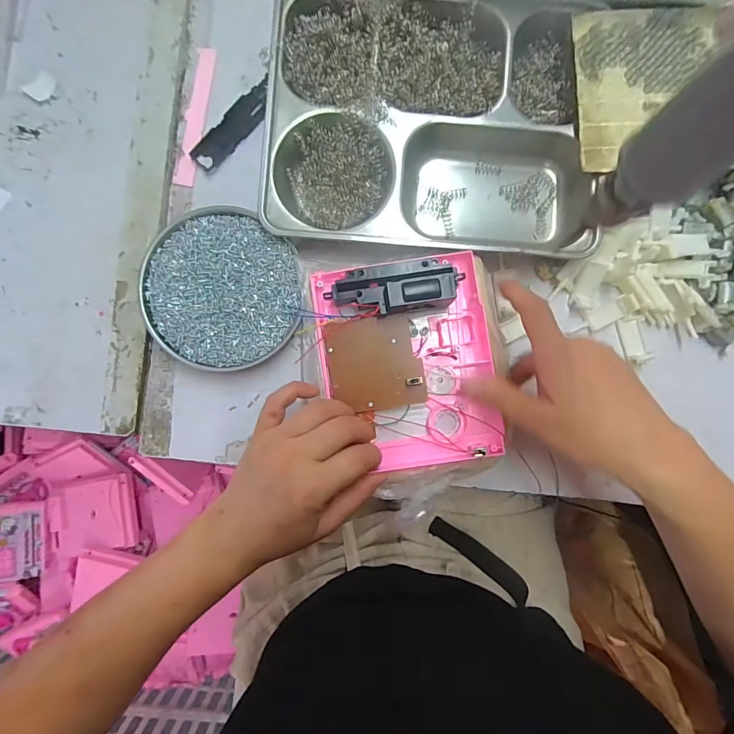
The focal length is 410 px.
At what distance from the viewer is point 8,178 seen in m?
0.359

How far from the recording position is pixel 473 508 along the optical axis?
42.2 cm

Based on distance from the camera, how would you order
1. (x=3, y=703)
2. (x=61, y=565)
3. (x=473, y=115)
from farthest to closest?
(x=61, y=565), (x=473, y=115), (x=3, y=703)

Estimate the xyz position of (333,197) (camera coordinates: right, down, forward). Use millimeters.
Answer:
(-28, -145, 353)

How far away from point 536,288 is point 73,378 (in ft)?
1.361

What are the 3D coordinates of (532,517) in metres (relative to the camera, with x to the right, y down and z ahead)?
(0.182, 0.165, 0.454)

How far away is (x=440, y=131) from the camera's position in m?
0.363

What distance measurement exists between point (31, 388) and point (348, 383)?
0.902ft

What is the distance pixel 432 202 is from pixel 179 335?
0.248 m

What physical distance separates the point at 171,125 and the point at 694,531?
0.497 m

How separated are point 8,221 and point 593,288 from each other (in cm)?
51.2

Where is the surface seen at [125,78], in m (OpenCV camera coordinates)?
(-0.211, -0.253, 0.362)

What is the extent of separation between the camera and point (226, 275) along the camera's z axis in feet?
1.150

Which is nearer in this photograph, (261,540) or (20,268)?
(261,540)

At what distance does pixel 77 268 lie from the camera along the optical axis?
35.5 centimetres

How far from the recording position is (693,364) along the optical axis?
0.381 meters

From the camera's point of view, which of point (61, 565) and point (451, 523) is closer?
point (451, 523)

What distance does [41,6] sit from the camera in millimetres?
367

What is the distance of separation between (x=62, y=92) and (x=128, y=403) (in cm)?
27.9

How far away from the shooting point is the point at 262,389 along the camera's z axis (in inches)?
14.48

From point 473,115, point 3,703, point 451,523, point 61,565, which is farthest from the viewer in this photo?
point 61,565

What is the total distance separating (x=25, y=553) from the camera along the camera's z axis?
714mm

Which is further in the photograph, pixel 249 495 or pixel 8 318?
pixel 8 318
